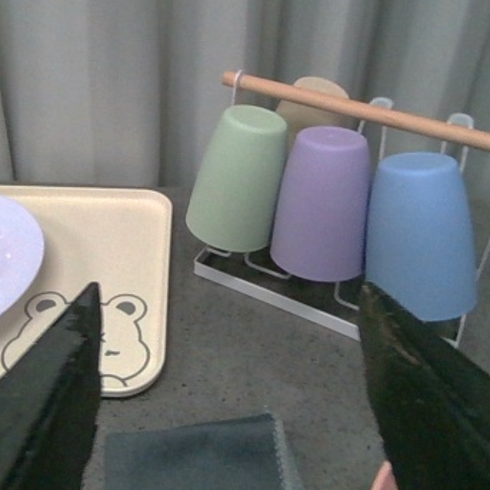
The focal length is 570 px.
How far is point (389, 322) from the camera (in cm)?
8.7
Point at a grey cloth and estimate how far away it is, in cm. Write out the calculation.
Pixel: (227, 462)
Edge pixels: (106, 459), (292, 459)
Apparent size = 292 − 106 = 186 px
Real size ≈ 11.9 cm
Distance from the camera = focal length × real size ÷ apparent size = 570 × 11.9 ÷ 186 = 36.5 cm
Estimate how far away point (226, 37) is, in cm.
59.6
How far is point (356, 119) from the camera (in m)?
0.476
